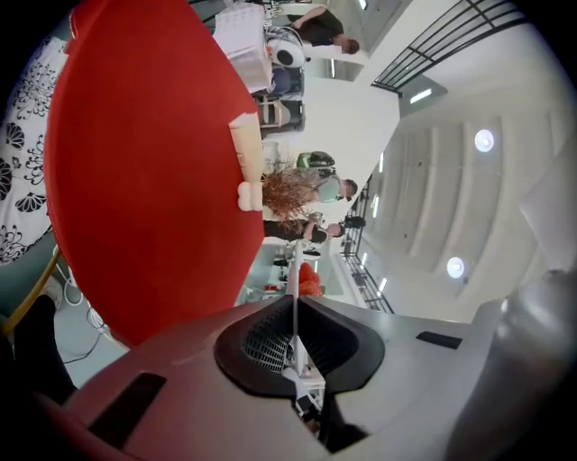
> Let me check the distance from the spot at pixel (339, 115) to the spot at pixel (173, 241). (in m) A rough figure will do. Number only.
3.5
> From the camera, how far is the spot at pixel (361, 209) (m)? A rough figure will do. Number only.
4.9
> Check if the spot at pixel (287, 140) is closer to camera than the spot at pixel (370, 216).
Yes.
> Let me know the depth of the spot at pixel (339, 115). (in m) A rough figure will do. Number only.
2.4
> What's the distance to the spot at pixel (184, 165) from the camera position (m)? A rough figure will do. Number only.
0.2
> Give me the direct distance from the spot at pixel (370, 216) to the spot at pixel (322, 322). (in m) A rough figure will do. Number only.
6.2
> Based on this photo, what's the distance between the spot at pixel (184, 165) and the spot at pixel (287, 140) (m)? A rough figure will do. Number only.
3.0
